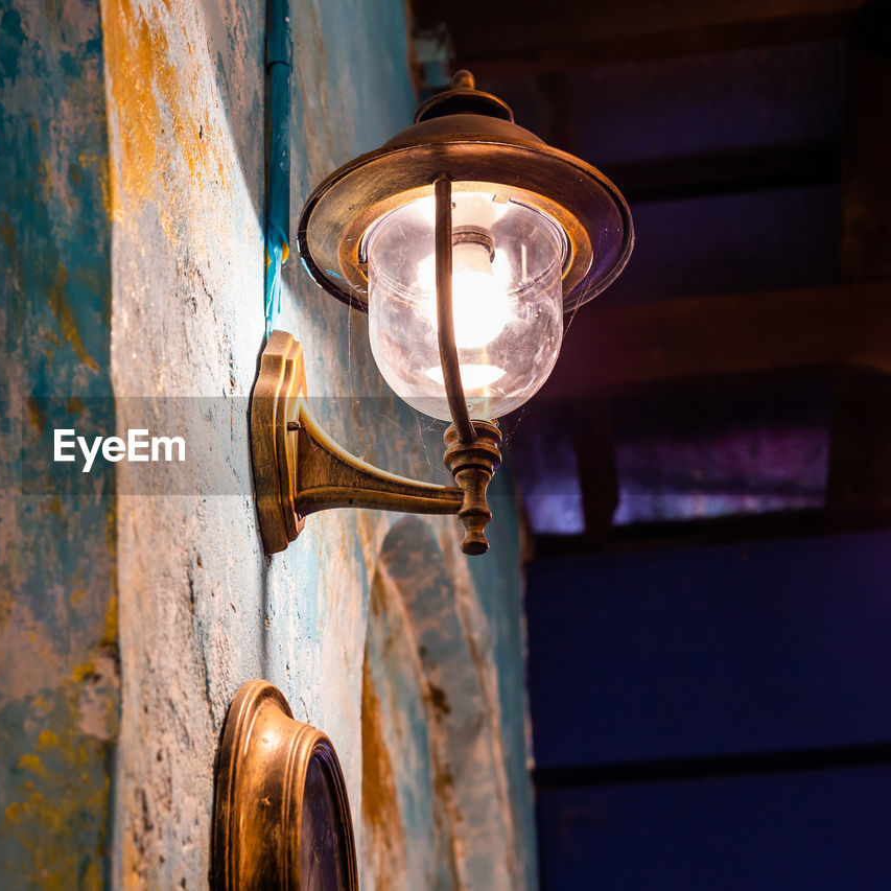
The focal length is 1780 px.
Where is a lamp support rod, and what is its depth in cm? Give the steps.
Pixel: (450, 313)
Edge pixels: (440, 180), (464, 444)
Apparent size = √((464 - 440)² + (444 - 180)²) = 265 px
Actual size ≈ 16.7 cm
Distance = focal length × actual size / apparent size = 1780 × 16.7 / 265 = 112.2 cm
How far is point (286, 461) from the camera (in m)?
1.252
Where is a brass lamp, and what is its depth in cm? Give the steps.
Pixel: (440, 300)
Edge pixels: (271, 553), (532, 135)
Apparent size = √((532 - 271)² + (553 - 135)²) = 493 px
Actual size ≈ 32.7 cm
Distance = focal length × actual size / apparent size = 1780 × 32.7 / 493 = 118.1 cm
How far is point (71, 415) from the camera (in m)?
0.953
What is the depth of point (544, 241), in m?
1.197
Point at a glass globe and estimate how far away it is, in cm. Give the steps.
Pixel: (482, 301)
Edge pixels: (447, 419), (474, 194)
Apparent size = √((474 - 447)² + (419 - 194)²) = 227 px
Actual size ≈ 15.0 cm
Distance = focal length × actual size / apparent size = 1780 × 15.0 / 227 = 117.6 cm
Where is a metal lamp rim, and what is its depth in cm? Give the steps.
Pixel: (469, 163)
Edge pixels: (306, 204), (624, 201)
Apparent size = √((624 - 306)² + (204 - 201)²) = 318 px
Actual size ≈ 20.9 cm
Distance = focal length × actual size / apparent size = 1780 × 20.9 / 318 = 117.0 cm
